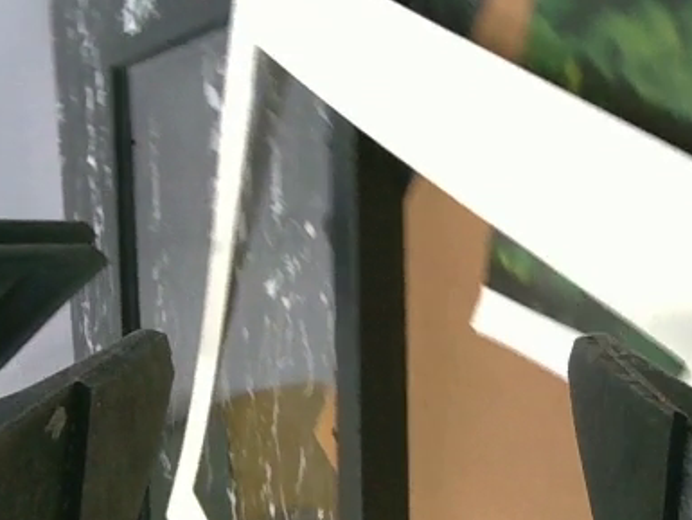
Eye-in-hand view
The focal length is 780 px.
Taking 200 cm as the threshold, is pixel (94,153) beyond it from the camera? Yes or no?
No.
Tell me the distance between the camera and pixel (83,303). Answer in cm.
78.7
Let me know the depth of pixel (65,155). Answer in cm.
79.9
